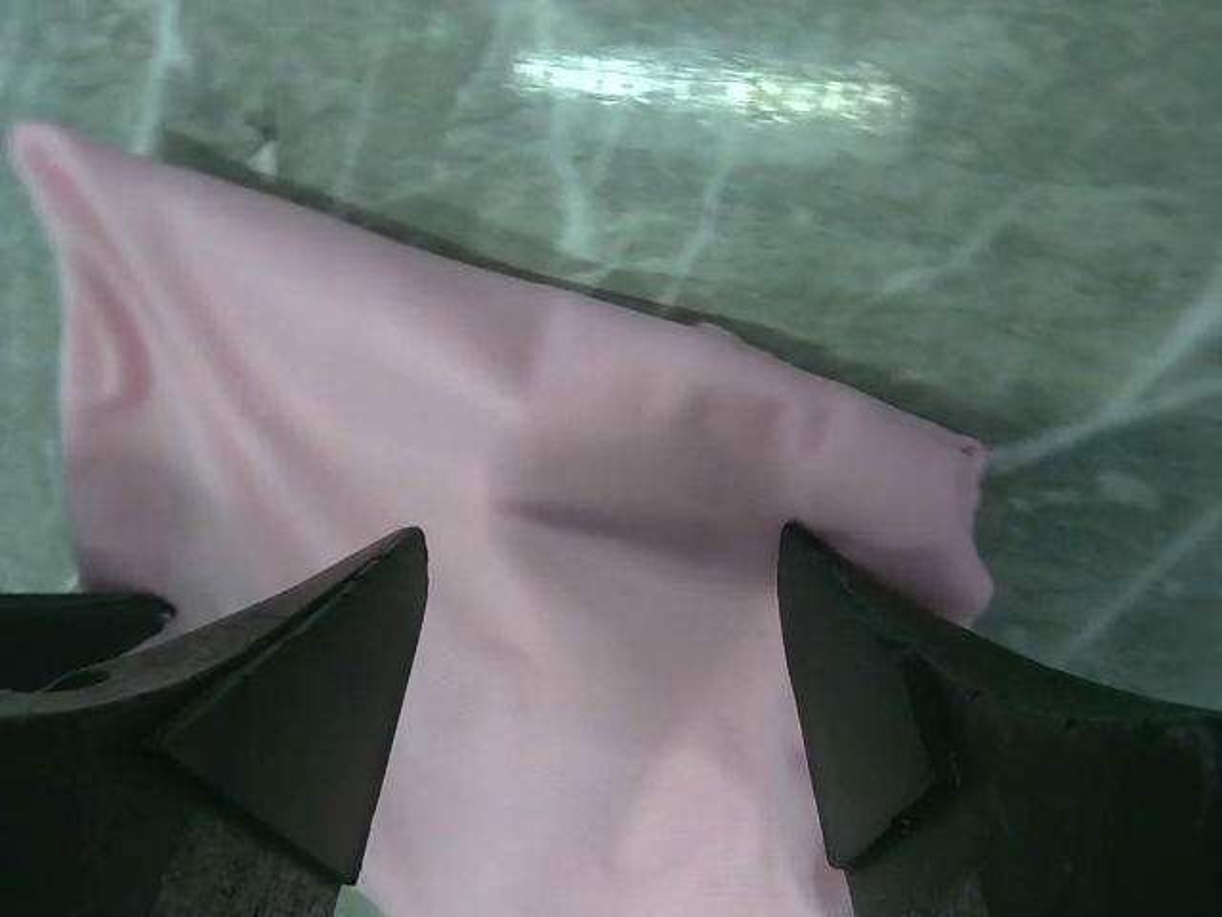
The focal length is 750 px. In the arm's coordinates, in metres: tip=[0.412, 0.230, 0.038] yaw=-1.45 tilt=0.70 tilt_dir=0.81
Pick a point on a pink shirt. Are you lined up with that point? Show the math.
Pink shirt: at (573, 497)
Going straight down, the gripper lands at: (622, 529)
Gap right in the image: about -0.010 m
Gap up in the image: about 0.005 m
Image right, in the arm's axes = (cos(yaw), sin(yaw)) = (cos(-1.45), sin(-1.45)) = (0.121, -0.993)
Image up, in the arm's axes = (-sin(yaw), cos(yaw)) = (0.993, 0.121)
Move = gap right * image right + gap up * image up = -0.010 * (0.121, -0.993) + 0.005 * (0.993, 0.121) = (0.004, 0.011) m
Target = tip + move = (0.412, 0.230) + (0.004, 0.011) = (0.416, 0.241) m
Length of the move = sqrt(0.004^2 + 0.011^2) = 0.012 m
Lined up (within 0.02 m)? 0.012 < 0.02, so yes
